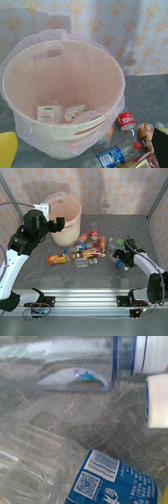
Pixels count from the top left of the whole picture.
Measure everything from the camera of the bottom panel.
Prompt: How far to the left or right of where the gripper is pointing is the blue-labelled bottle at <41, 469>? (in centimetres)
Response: left: 3.8 cm

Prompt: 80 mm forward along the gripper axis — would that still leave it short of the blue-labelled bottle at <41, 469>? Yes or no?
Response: no

